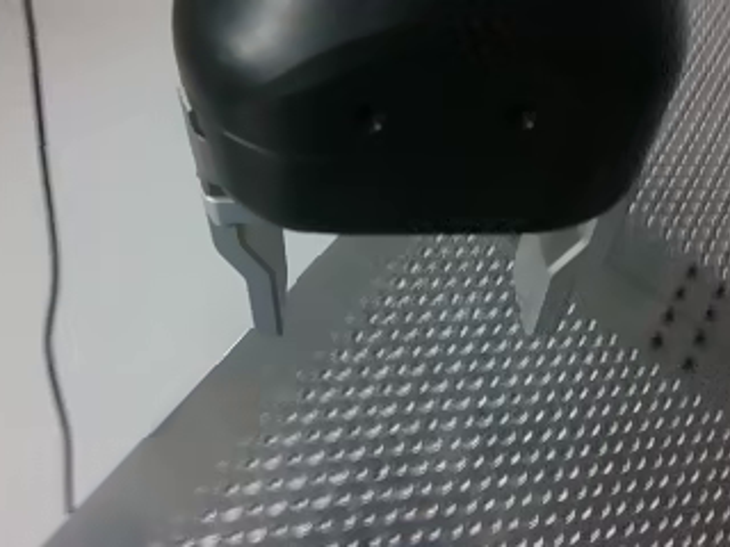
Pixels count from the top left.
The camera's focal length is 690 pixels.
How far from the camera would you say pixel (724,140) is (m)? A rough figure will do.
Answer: Approximately 0.73 meters
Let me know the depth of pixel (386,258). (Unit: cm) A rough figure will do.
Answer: Approximately 55 centimeters
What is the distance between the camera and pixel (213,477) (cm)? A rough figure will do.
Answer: Approximately 43 centimeters
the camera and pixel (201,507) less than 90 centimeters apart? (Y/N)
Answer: Y
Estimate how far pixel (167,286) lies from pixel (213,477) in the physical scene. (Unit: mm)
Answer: Approximately 150 millimeters
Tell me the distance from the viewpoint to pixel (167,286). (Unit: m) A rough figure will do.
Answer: Approximately 0.50 meters
